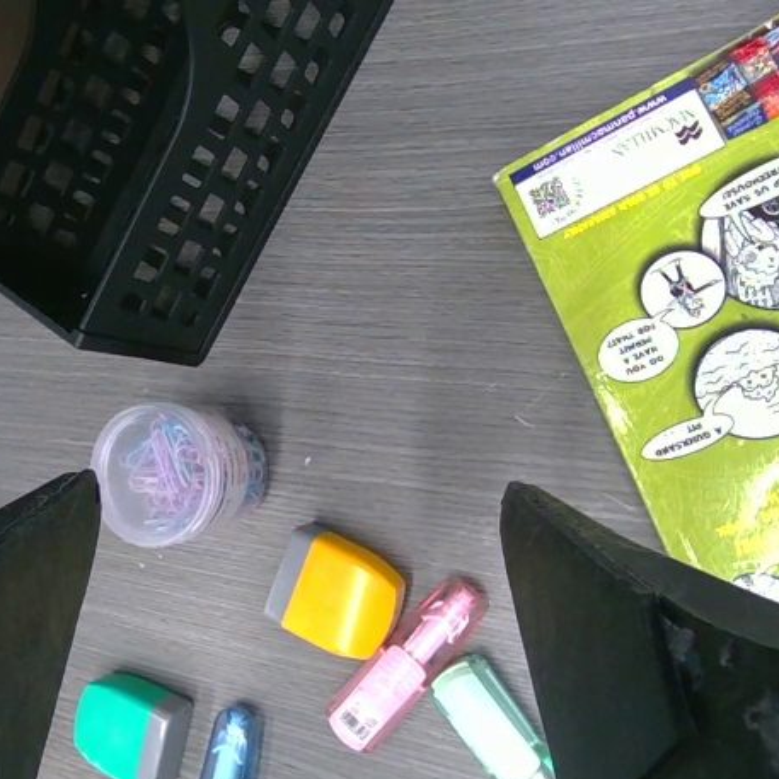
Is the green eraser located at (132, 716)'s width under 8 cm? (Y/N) Y
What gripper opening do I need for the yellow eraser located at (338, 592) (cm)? It measures about 5.3 cm.
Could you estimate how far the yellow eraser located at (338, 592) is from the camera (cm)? 30.2 cm from the camera.
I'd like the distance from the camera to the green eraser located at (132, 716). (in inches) I'd say 13.4 in.
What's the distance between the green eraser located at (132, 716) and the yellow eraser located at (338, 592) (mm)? Around 122 mm.
